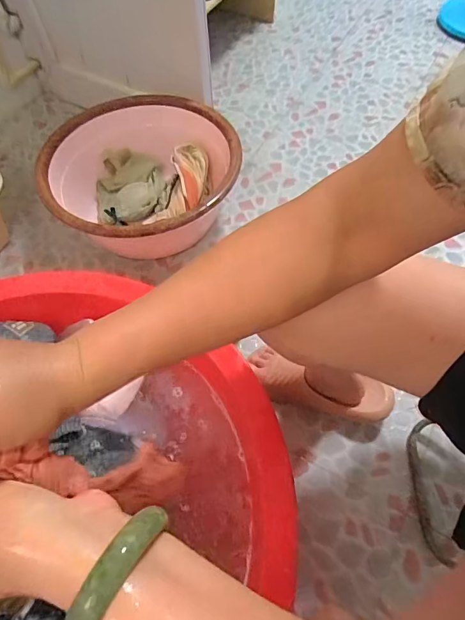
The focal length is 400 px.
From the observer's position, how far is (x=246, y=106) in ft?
3.696

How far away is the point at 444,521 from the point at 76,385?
0.613m

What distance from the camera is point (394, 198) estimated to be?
23.4 centimetres

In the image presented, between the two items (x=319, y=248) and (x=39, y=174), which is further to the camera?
(x=39, y=174)

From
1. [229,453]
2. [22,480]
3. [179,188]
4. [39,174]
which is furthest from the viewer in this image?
[179,188]

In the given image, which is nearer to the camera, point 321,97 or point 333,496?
point 333,496

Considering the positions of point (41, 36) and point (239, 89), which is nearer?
point (41, 36)

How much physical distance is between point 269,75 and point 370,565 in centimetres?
125.3

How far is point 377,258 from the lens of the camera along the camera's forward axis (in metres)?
0.268

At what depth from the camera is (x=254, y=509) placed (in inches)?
21.30

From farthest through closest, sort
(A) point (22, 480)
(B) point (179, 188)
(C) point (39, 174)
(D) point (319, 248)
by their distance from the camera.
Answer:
(B) point (179, 188)
(C) point (39, 174)
(D) point (319, 248)
(A) point (22, 480)

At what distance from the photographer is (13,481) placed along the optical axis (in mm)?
214

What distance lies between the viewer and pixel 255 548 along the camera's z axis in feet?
1.681

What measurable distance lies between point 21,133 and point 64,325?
30.76 inches

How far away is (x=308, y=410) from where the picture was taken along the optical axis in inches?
27.21

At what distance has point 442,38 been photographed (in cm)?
130.7

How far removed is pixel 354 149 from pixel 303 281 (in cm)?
93.1

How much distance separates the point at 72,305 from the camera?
0.649 meters

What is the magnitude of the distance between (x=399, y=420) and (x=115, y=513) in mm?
595

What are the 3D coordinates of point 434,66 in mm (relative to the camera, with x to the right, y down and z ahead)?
(617, -744, 1233)

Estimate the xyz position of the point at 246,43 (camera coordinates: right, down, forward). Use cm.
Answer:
(4.4, -85.2, 129.1)

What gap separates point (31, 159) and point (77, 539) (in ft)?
3.614

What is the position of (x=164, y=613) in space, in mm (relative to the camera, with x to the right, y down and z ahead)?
(-30, 136, 181)
